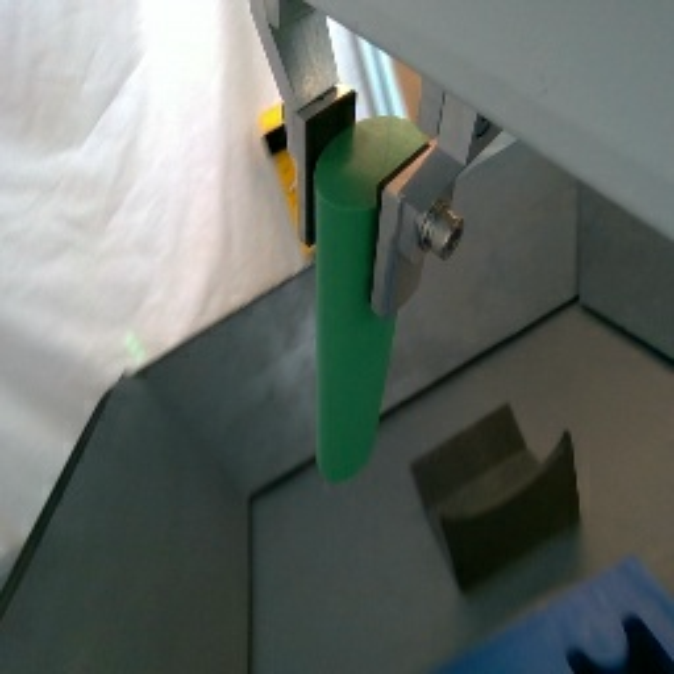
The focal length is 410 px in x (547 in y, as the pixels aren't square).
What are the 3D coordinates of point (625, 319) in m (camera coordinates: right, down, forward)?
(0.358, -0.018, 0.494)

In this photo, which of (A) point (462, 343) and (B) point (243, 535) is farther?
(A) point (462, 343)

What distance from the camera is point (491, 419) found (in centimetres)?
44.3

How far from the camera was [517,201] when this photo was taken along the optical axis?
2.023 ft

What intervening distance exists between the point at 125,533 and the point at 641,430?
527 mm

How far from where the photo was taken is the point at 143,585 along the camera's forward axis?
0.397m

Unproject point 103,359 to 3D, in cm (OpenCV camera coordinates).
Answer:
(-37.3, 2.4, 67.9)

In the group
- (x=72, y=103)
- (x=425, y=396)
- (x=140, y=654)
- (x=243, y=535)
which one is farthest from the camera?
(x=72, y=103)

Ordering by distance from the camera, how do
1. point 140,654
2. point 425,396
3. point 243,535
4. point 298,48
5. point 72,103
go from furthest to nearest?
point 72,103 > point 425,396 > point 243,535 > point 140,654 > point 298,48

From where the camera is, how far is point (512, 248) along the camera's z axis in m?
0.600

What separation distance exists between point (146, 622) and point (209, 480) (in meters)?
0.182

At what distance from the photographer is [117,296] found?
667 millimetres

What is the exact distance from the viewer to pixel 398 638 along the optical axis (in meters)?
0.362

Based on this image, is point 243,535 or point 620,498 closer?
point 620,498

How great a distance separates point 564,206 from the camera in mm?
606

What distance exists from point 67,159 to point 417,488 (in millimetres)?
624

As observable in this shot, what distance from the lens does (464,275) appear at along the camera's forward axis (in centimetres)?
59.9

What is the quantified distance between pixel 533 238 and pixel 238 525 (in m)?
0.510

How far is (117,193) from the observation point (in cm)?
64.4

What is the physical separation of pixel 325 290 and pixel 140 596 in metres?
0.363

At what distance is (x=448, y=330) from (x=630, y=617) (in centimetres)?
35.2

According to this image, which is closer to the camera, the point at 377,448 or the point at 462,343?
the point at 377,448

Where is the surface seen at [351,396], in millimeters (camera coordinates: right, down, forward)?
(9, 18, 174)
